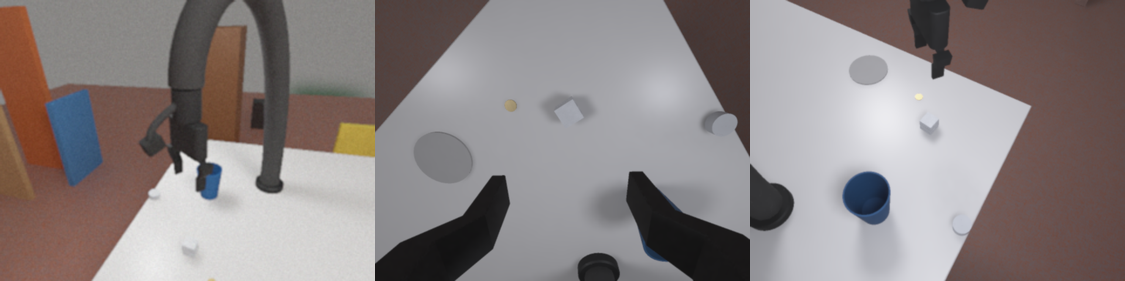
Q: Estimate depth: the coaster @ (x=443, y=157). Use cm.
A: approximately 33.1 centimetres
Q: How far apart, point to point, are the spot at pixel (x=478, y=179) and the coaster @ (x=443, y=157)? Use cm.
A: approximately 7.0 centimetres
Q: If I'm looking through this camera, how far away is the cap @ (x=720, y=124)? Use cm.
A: approximately 28.8 centimetres
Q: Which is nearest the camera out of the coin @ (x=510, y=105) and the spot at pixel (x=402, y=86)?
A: the coin @ (x=510, y=105)
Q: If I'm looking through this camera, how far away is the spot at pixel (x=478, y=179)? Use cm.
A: approximately 35.1 centimetres
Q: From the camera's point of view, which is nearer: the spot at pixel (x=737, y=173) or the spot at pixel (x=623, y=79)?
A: the spot at pixel (x=623, y=79)
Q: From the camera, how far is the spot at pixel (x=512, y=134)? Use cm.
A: approximately 31.8 centimetres
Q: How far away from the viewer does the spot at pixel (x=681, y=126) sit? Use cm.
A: approximately 30.8 centimetres
